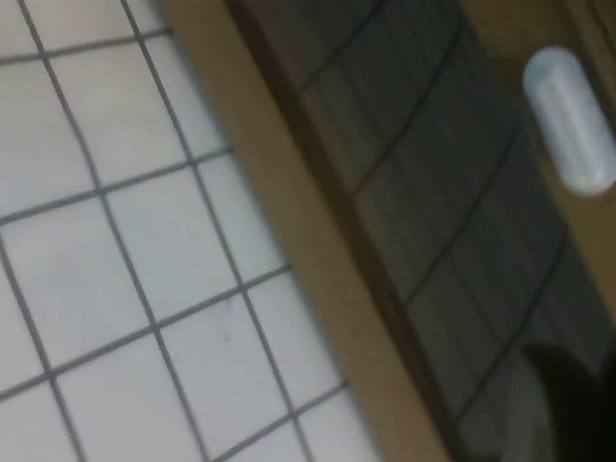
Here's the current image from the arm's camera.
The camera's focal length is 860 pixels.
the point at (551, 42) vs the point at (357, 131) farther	The point at (357, 131).
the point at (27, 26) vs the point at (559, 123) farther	The point at (27, 26).
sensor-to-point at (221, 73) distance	311 millimetres.
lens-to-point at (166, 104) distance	321 millimetres.
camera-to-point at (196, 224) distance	314 millimetres.
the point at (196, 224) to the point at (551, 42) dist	139 millimetres.
